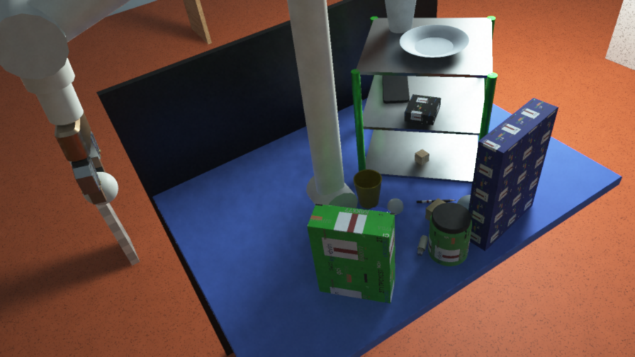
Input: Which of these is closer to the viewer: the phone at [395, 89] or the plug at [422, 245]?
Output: The plug
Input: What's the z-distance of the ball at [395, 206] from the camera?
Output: ~117.7 cm
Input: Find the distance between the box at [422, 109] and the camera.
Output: ~118.8 cm
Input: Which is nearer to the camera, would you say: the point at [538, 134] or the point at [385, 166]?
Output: The point at [538, 134]
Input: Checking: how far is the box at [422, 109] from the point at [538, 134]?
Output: ~29.5 cm
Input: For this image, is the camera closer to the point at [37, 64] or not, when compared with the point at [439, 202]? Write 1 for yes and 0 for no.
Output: 1
